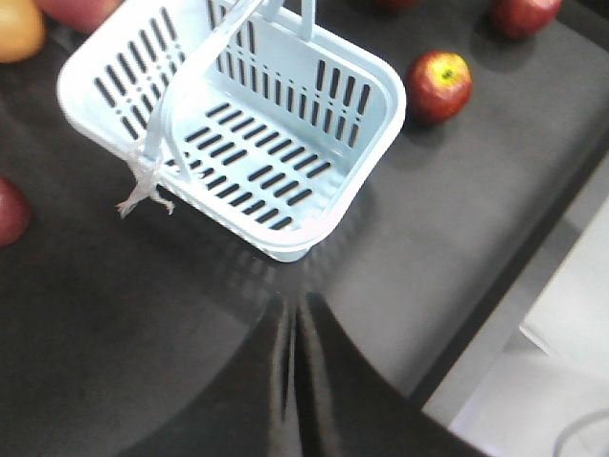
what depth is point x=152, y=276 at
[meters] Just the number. 0.504
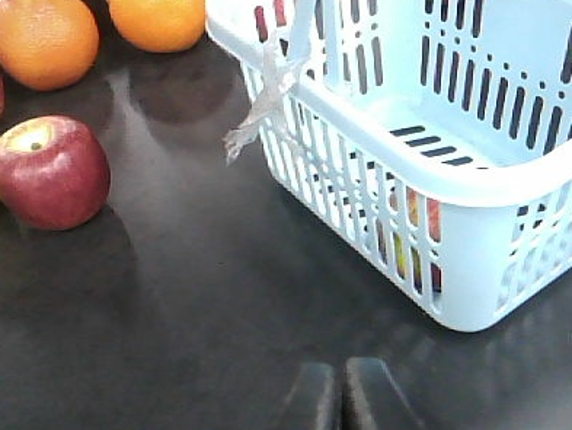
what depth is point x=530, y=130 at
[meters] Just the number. 0.532
